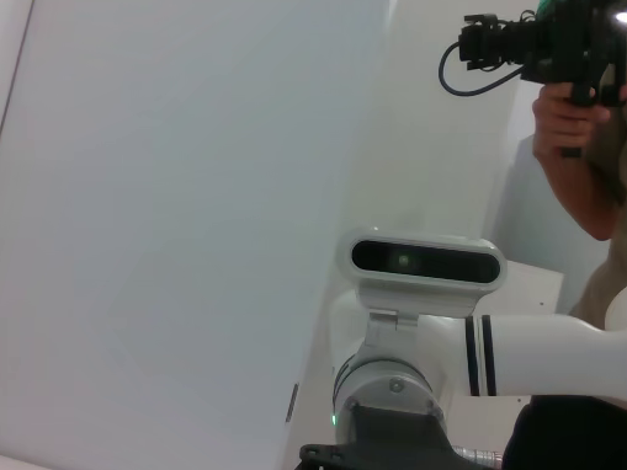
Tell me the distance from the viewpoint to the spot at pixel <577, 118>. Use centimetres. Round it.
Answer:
It's roughly 77 cm from the lens.
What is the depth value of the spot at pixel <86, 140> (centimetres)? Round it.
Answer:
The depth is 85 cm.
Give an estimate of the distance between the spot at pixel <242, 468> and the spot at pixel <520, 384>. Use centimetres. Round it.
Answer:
Around 40 cm, point to point.
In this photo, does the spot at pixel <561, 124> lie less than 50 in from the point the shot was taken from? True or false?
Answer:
true
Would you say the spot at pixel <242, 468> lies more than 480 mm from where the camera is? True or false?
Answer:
true
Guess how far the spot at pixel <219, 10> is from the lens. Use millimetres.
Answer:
Around 851 mm.
